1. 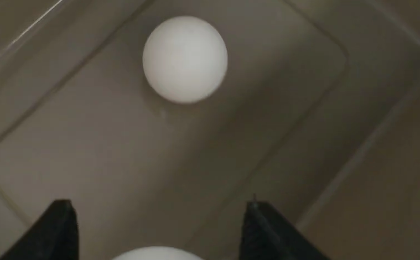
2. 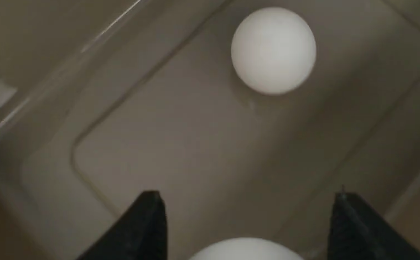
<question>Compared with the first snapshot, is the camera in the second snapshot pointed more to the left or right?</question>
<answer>left</answer>
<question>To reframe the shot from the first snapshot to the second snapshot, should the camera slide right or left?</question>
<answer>left</answer>
